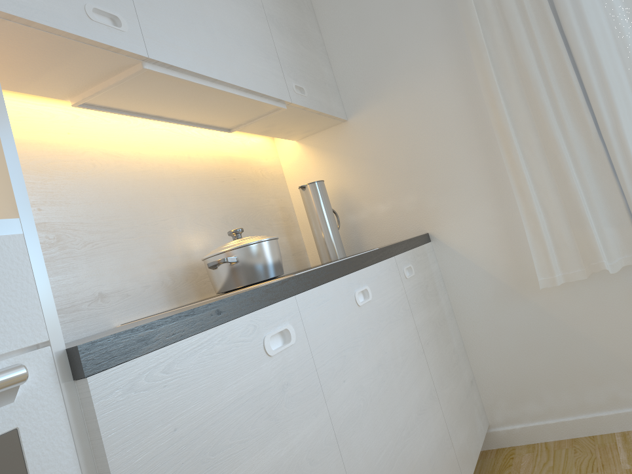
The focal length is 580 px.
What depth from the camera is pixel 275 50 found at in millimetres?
2108

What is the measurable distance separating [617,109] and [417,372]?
1216 millimetres

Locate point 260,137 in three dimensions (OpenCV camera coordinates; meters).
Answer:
(-0.26, -0.47, 2.69)

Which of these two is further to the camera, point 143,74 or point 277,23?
point 277,23

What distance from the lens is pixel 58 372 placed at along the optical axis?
27.9 inches

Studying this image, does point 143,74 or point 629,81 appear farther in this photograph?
point 629,81

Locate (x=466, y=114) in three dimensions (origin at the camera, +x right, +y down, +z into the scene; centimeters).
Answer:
(64, -52, 245)

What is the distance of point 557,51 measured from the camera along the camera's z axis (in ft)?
7.27

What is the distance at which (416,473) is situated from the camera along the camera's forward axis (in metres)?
1.61

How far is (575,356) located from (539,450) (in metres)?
0.40

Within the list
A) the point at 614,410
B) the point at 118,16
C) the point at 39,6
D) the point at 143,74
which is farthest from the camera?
the point at 614,410

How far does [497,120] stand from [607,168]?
0.45 meters

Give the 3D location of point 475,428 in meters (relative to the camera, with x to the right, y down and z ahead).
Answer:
(0.62, 0.74, 2.29)

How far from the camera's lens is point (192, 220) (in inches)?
79.7

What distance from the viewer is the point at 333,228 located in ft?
8.26

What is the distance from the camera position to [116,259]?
5.40 ft

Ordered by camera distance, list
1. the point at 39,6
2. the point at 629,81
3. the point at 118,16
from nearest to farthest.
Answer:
the point at 39,6, the point at 118,16, the point at 629,81

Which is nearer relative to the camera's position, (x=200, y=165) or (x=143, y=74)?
(x=143, y=74)

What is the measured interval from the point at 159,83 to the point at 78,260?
51 cm

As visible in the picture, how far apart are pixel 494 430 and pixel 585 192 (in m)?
1.06

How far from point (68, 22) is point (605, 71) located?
6.09 feet

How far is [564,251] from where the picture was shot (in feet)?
7.43

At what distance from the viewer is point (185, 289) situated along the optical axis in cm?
189
